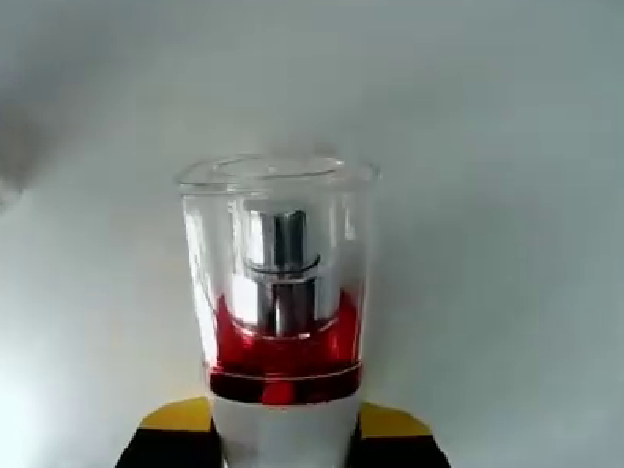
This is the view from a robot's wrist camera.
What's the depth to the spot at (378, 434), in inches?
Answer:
It's about 3.2 in away.
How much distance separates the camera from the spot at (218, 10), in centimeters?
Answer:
7.0 cm, roughly.
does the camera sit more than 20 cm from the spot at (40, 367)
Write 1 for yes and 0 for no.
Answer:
0
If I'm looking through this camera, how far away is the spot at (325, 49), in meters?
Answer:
Maybe 0.076 m.
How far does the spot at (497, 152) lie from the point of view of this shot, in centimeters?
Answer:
Estimated at 8.9 cm.
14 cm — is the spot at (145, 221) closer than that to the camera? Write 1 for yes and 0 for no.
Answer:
1
